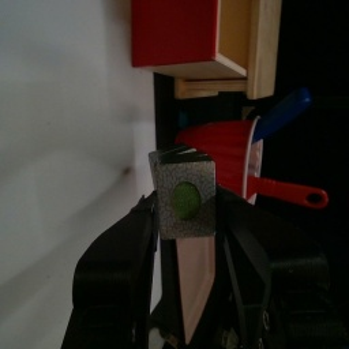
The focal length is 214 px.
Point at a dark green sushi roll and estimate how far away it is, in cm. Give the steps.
Pixel: (185, 195)
Edges: (171, 200), (201, 200)
Apparent size = 201 - 171 = 30 px
Actual size: about 1.8 cm
Distance = focal length * actual size / apparent size = 214 * 1.8 / 30 = 12.8 cm
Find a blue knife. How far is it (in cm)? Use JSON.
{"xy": [280, 109], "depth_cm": 27.2}
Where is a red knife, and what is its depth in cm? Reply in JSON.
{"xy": [293, 195], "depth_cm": 28.9}
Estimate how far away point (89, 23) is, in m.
0.180
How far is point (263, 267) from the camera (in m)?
0.076
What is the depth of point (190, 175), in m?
0.126
